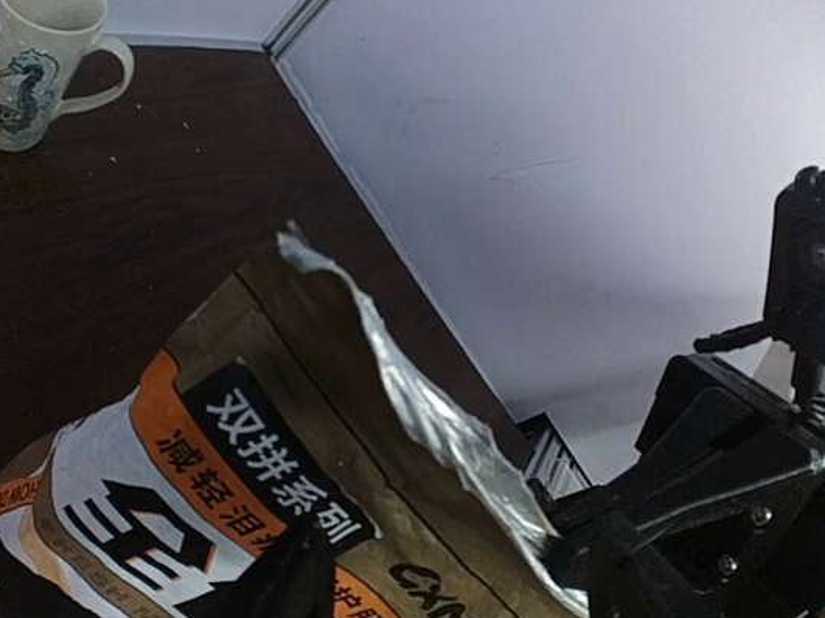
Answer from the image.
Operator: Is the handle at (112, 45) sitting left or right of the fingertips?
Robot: left
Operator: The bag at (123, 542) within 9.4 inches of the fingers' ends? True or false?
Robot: true
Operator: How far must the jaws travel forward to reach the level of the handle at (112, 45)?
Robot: ~29 centimeters
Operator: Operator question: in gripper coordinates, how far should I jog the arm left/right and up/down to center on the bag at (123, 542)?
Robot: left 11 centimeters, then down 5 centimeters
